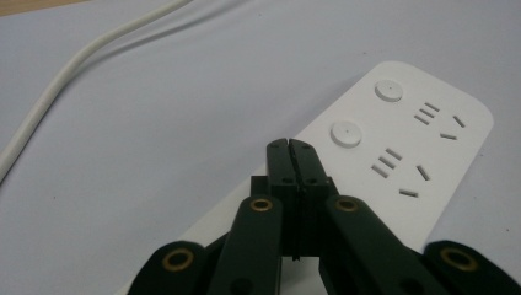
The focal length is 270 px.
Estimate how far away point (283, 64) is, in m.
0.20
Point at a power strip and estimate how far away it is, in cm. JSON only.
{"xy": [398, 139], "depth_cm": 12.7}
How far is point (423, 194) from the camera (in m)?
0.11
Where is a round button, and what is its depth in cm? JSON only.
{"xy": [345, 133], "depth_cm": 12.6}
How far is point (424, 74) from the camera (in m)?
0.15
